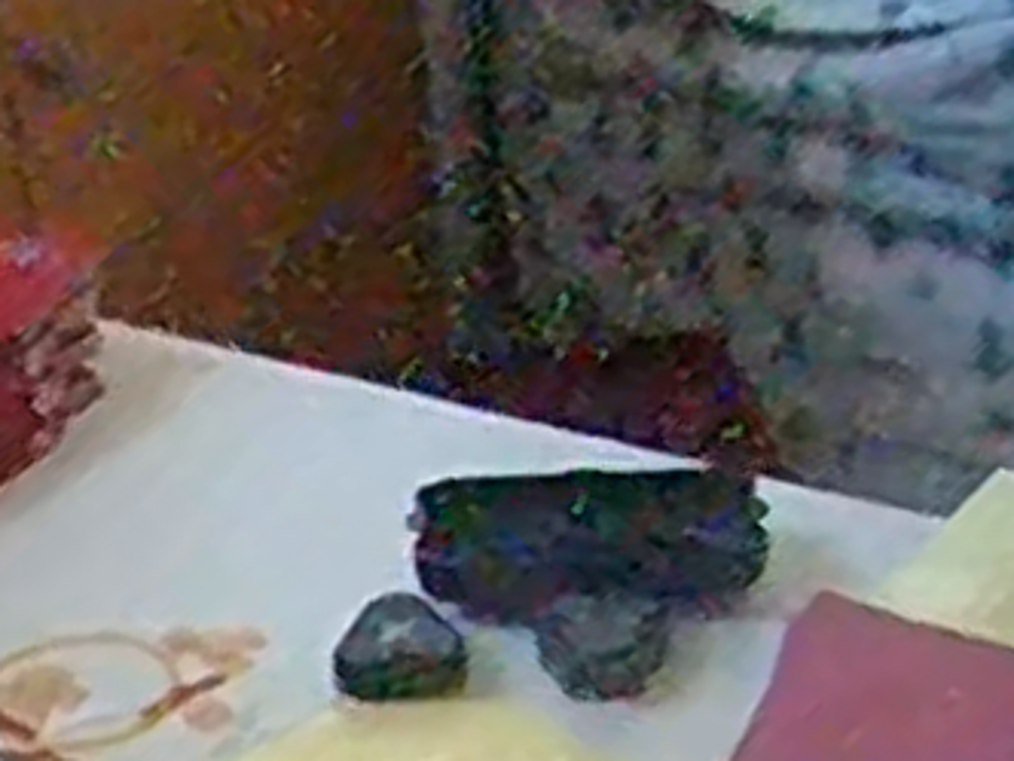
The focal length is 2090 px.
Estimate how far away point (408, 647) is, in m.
0.630
